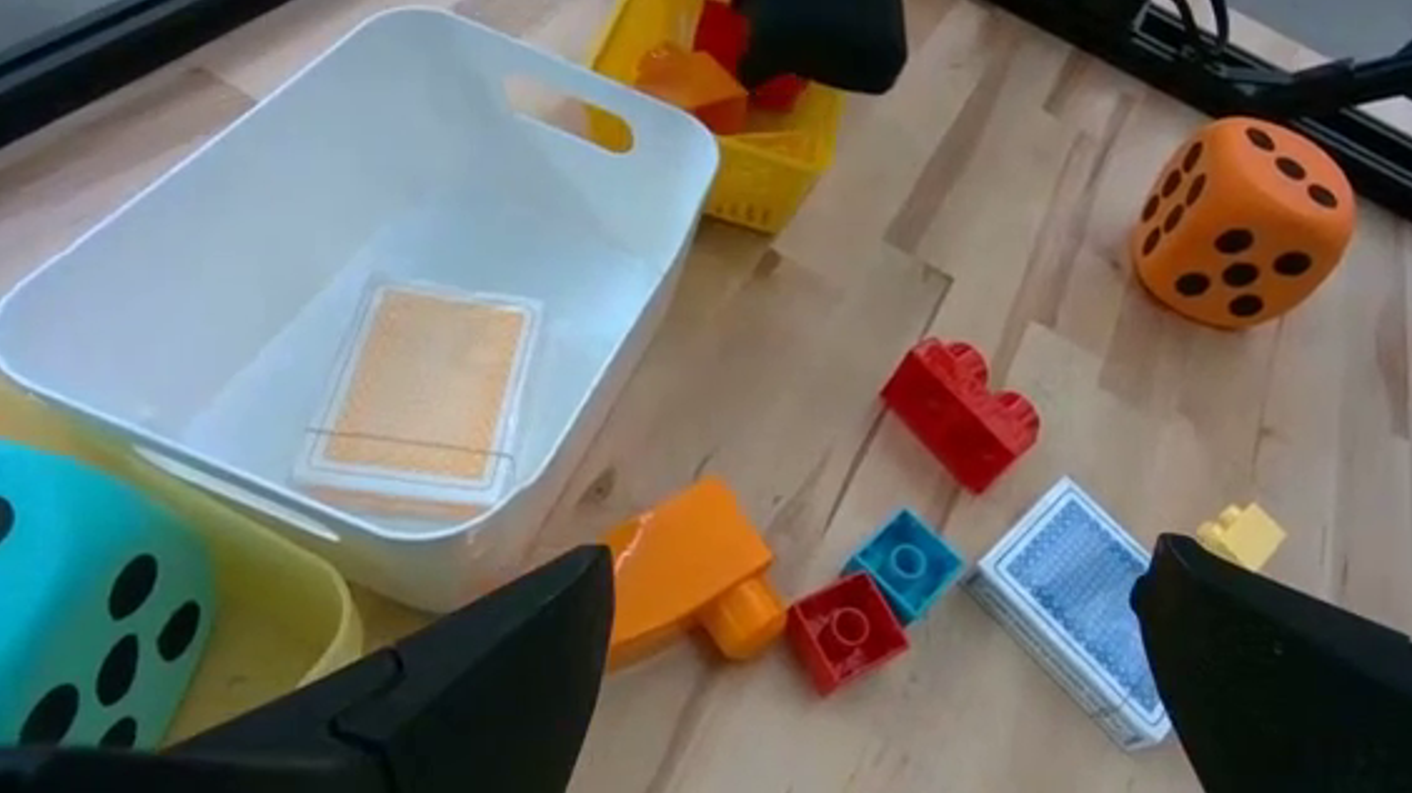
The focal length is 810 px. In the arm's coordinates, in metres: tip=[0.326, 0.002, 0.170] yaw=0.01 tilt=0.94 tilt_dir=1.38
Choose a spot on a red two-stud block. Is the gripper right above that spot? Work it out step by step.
Red two-stud block: pixel (842, 629)
Spot straight below the gripper: (690, 790)
Gap right in the picture ≈ 0.049 m
Gap up in the picture ≈ 0.055 m
Picture right, in the arm's axes = (cos(yaw), sin(yaw)) = (cos(0.01), sin(0.01)) = (1.000, 0.010)
Picture up, in the arm's axes = (-sin(yaw), cos(yaw)) = (-0.010, 1.000)
Move = gap right × picture right + gap up × picture up = 0.049 × (1.000, 0.010) + 0.055 × (-0.010, 1.000) = (0.048, 0.055) m
New position = tip + move = (0.326, 0.002) + (0.048, 0.055) = (0.374, 0.057) m
Distance to move = √(0.048² + 0.055²) = 0.073 m
Lined up (within 0.02 m)? 0.073 ≥ 0.02, so no
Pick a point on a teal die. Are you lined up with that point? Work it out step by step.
Teal die: pixel (103, 564)
Spot straight below the gripper: (690, 790)
Gap right in the picture ≈ -0.152 m
Gap up in the picture ≈ 0.035 m
Picture right, in the arm's axes = (cos(yaw), sin(yaw)) = (cos(0.01), sin(0.01)) = (1.000, 0.010)
Picture up, in the arm's axes = (-sin(yaw), cos(yaw)) = (-0.010, 1.000)
Move = gap right × picture right + gap up × picture up = -0.152 × (1.000, 0.010) + 0.035 × (-0.010, 1.000) = (-0.152, 0.033) m
New position = tip + move = (0.326, 0.002) + (-0.152, 0.033) = (0.174, 0.035) m
Distance to move = √((-0.152)² + 0.033²) = 0.156 m
Lined up (within 0.02 m)? 0.156 ≥ 0.02, so no
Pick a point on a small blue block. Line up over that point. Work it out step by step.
Small blue block: pixel (910, 561)
Spot straight below the gripper: (690, 790)
Gap right in the picture ≈ 0.075 m
Gap up in the picture ≈ 0.080 m
Picture right, in the arm's axes = (cos(yaw), sin(yaw)) = (cos(0.01), sin(0.01)) = (1.000, 0.010)
Picture up, in the arm's axes = (-sin(yaw), cos(yaw)) = (-0.010, 1.000)
Move = gap right × picture right + gap up × picture up = 0.075 × (1.000, 0.010) + 0.080 × (-0.010, 1.000) = (0.074, 0.081) m
New position = tip + move = (0.326, 0.002) + (0.074, 0.081) = (0.400, 0.083) m
Distance to move = √(0.074² + 0.081²) = 0.110 m
Lined up before the move (within 0.02 m)? 0.110 ≥ 0.02, so no
